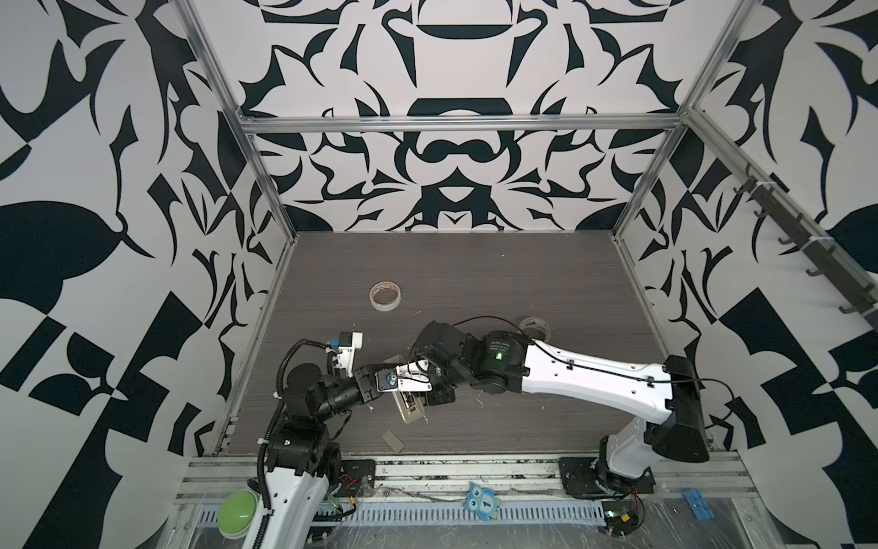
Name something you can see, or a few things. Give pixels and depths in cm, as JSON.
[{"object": "grey battery cover", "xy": [388, 436], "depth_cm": 81.1}, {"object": "small electronics board", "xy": [621, 518], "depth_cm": 71.6}, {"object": "white masking tape roll", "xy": [384, 296], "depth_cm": 105.2}, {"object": "blue tape piece", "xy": [694, 497], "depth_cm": 71.4}, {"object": "white slotted cable duct", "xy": [591, 513], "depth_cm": 71.8}]
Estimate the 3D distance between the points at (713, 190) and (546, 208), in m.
0.468
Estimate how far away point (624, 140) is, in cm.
102.0
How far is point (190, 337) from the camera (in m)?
0.785
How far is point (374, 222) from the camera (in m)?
1.235
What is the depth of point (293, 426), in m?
0.601
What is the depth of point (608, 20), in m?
0.785
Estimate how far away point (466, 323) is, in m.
0.608
